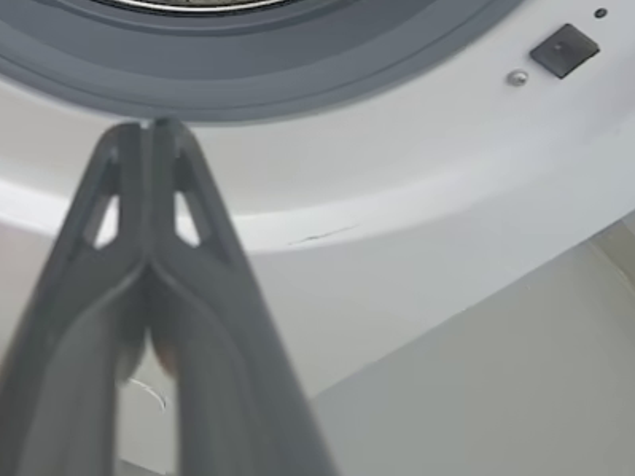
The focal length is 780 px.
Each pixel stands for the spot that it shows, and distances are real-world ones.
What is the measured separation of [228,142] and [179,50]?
2.15 inches

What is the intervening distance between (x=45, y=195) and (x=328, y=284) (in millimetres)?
167

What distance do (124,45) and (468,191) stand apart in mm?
189

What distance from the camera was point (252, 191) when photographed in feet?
1.397

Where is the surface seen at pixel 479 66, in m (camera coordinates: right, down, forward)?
(0.075, -0.081, 0.378)

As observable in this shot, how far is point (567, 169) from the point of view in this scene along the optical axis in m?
0.401

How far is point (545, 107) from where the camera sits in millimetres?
394

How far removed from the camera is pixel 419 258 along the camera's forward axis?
17.60 inches

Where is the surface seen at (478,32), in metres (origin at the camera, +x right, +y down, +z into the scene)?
(0.072, -0.093, 0.361)

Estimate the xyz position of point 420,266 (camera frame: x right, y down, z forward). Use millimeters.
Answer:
(54, 14, 452)

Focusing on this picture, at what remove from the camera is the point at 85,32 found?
372mm

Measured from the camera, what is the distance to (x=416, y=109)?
395 millimetres

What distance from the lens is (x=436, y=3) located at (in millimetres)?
349

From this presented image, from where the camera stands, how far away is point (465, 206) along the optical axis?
1.368 ft

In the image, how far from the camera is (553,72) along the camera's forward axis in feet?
1.249

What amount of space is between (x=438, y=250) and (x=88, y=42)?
0.216 meters
